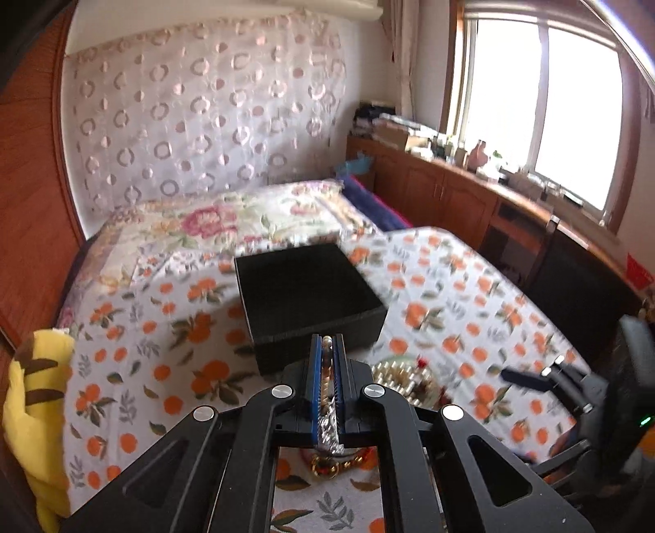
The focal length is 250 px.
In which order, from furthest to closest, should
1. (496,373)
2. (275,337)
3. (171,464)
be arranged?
(496,373)
(275,337)
(171,464)

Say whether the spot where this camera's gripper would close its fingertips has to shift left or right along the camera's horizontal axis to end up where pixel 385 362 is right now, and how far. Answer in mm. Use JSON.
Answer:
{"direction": "right", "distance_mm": 61}

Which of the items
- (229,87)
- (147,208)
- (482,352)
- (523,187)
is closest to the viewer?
(482,352)

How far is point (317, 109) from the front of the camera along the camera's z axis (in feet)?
5.80

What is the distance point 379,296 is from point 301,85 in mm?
2088

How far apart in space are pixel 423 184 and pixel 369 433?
171.3 cm

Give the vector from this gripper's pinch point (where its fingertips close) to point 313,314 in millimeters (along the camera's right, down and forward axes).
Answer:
(-16, 6, 161)

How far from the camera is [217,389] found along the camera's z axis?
206 millimetres

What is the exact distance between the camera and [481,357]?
25.2cm

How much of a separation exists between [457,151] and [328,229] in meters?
1.25

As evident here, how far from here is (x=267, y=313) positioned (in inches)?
11.16

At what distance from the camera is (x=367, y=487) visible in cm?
14.7

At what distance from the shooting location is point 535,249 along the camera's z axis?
92.7 centimetres

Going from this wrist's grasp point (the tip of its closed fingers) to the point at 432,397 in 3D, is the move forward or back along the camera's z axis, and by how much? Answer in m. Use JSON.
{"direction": "forward", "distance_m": 0.069}

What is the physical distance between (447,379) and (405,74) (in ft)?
7.53

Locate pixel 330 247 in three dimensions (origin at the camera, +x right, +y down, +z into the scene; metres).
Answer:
(0.004, -0.039, 0.311)

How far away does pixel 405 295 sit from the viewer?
1.083ft

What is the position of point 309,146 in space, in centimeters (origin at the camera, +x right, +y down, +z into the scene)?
(-15.0, -114.0, 195.5)

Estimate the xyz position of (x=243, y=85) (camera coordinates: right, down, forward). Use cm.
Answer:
(-63.5, -146.6, 141.4)

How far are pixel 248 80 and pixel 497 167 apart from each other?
188.9 cm

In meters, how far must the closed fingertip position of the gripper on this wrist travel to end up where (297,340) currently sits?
0.08

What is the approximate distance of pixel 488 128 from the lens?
4.386 feet

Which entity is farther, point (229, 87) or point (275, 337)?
point (229, 87)

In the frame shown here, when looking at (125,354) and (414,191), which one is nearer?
(125,354)

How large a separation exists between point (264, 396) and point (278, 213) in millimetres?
1100

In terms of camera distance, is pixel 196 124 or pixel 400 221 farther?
pixel 196 124

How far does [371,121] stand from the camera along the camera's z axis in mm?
1823
